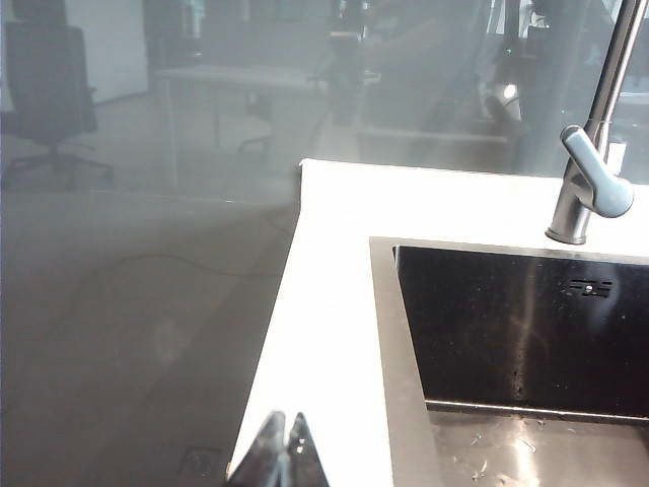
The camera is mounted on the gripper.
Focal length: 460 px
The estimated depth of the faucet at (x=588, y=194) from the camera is 0.491 meters.
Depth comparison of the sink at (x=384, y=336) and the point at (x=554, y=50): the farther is the point at (x=554, y=50).
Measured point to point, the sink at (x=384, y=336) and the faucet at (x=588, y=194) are 0.309 meters apart.
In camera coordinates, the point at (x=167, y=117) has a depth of 0.595 meters.
